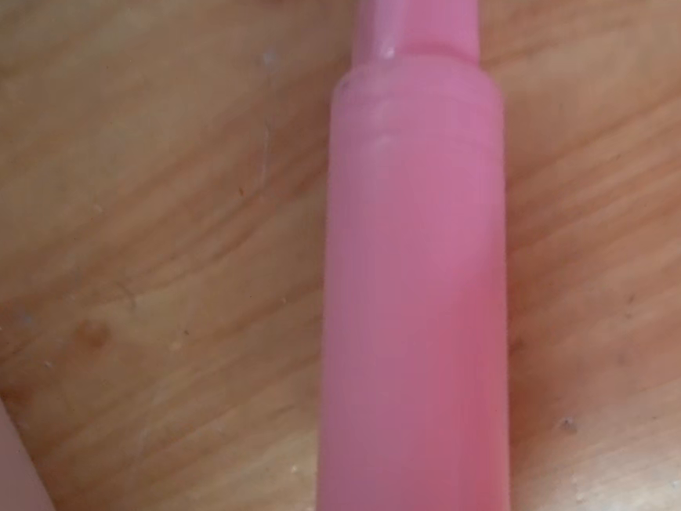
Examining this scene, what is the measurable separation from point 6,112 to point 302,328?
9.6 cm

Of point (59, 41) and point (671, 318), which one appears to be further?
point (59, 41)

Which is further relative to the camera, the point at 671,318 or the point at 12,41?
the point at 12,41

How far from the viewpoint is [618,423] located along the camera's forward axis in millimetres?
111

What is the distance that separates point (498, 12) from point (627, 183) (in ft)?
0.15

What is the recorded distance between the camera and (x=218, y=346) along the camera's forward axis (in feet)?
0.46

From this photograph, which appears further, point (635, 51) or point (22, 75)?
point (22, 75)

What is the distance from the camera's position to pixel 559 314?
0.379 feet

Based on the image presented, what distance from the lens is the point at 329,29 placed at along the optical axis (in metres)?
0.13

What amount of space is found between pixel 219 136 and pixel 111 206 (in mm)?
34

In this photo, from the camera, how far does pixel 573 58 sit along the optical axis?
0.12m

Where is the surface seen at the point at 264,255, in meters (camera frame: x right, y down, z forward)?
(-0.018, 0.001, 0.137)

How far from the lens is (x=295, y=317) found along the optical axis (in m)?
0.13

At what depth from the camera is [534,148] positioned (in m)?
0.12

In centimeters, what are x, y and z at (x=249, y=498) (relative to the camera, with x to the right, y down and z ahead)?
(-2.3, 5.9, 13.7)

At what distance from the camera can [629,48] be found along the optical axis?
0.11 metres

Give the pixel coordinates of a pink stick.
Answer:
[416,342]
